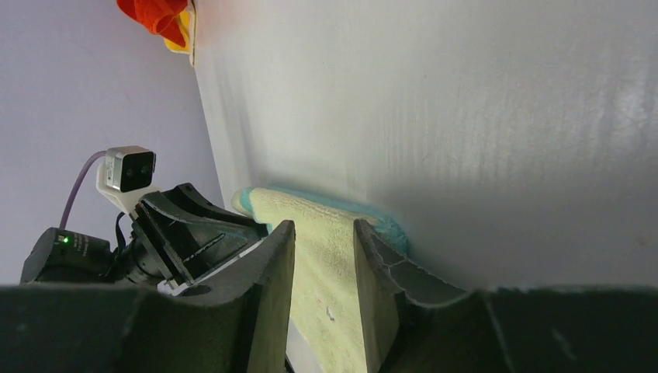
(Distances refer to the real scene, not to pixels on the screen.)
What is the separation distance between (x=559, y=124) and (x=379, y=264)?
5.4cm

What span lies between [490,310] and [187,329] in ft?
0.126

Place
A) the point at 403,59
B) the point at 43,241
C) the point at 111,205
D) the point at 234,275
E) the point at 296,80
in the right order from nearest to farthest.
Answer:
the point at 234,275 → the point at 403,59 → the point at 296,80 → the point at 43,241 → the point at 111,205

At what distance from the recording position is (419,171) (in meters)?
0.113

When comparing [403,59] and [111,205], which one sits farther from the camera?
[111,205]

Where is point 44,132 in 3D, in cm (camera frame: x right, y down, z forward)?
(-56.0, -10.9, 65.9)

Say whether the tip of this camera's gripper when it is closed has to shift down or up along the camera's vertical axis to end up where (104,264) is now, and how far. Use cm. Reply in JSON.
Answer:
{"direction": "down", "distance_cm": 6.4}

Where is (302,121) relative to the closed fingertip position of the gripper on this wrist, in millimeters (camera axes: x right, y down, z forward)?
(-13, -56, 52)

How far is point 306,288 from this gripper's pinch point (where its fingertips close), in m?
0.094

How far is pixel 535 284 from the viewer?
0.083m

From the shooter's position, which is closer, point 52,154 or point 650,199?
point 650,199

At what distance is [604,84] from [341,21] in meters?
0.101

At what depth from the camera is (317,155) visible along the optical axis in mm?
192

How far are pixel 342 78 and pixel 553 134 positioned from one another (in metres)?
0.093

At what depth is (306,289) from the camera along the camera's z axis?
8.96 inches

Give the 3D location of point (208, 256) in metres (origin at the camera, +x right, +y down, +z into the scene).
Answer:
(-0.118, 0.068, 0.332)

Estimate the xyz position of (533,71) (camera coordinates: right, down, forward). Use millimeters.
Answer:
(44, -25, 71)

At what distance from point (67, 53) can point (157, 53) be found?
158 millimetres

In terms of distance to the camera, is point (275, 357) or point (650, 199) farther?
point (275, 357)

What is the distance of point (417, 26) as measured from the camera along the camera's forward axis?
3.90 inches

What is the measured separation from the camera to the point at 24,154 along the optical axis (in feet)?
2.143

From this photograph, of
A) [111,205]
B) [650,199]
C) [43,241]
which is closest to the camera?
[650,199]

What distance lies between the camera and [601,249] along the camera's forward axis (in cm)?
6.7

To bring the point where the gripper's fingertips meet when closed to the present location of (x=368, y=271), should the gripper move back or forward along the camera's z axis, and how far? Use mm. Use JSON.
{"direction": "back", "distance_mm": 45}

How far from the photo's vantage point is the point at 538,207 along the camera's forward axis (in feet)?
0.255

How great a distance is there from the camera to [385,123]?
0.125 m
